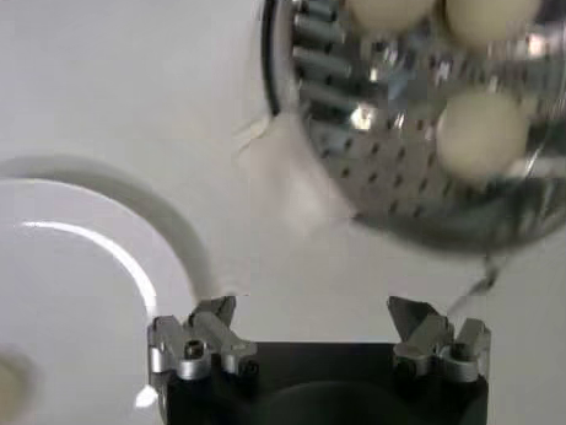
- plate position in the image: 31,290
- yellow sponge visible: No
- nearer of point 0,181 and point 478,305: Point 0,181
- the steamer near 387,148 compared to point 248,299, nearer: The steamer near 387,148
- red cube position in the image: Not in view
